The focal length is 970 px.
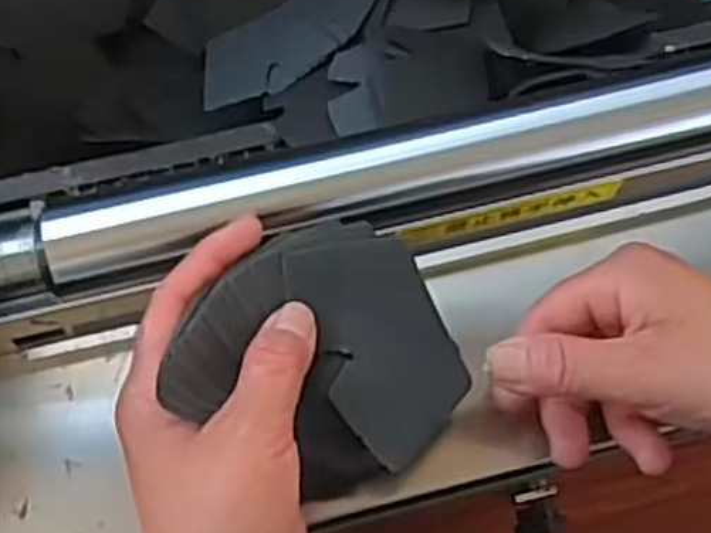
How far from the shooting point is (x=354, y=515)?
0.417 m

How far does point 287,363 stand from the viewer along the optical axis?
33.3cm

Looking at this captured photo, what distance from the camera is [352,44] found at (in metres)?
0.524

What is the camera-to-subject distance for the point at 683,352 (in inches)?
12.96

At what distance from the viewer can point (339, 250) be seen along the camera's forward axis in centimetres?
36.9

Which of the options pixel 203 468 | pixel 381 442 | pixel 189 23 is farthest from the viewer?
pixel 189 23

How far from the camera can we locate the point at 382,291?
37.2 centimetres

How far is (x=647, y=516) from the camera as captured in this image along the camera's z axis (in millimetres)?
592

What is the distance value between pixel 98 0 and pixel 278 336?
32.9 centimetres

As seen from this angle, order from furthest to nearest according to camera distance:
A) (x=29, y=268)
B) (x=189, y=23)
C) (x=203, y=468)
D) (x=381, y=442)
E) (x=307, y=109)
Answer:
(x=189, y=23) > (x=307, y=109) > (x=29, y=268) > (x=381, y=442) > (x=203, y=468)

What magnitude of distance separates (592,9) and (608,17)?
0.020m

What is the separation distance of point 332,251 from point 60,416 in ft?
0.462

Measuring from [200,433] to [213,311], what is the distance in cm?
4.5

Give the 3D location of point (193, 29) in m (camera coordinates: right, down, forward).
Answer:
(-0.097, -0.142, 0.571)

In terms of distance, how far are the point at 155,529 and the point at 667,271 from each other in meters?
0.197

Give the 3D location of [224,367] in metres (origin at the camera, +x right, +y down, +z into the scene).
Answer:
(-0.046, 0.035, 0.340)

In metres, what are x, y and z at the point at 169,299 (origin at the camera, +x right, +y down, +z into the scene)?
(-0.067, 0.012, 0.350)

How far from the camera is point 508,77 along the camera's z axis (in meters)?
0.500

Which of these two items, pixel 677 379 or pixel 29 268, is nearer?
pixel 677 379

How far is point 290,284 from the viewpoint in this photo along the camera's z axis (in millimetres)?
361

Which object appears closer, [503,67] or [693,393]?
[693,393]

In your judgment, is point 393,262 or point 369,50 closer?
point 393,262

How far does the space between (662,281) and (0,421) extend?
0.894 feet
